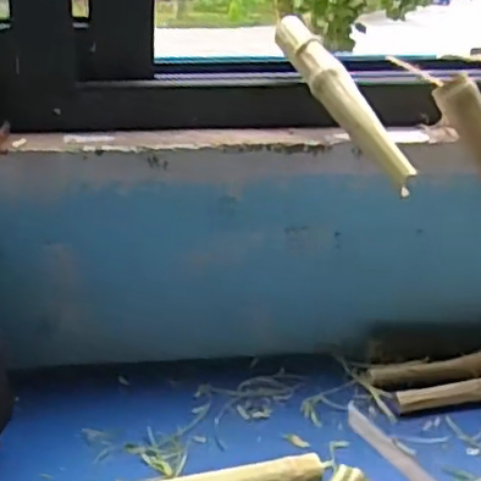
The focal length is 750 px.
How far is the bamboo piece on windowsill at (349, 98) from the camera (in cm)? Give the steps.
Opposite edges: (282, 17), (409, 194)
True span ≈ 16.9 cm
Span in the image = √((409 - 282)² + (194 - 17)²) = 218 px
Distance from the camera = focal length × true span / span in the image = 750 × 16.9 / 218 = 58.1 cm
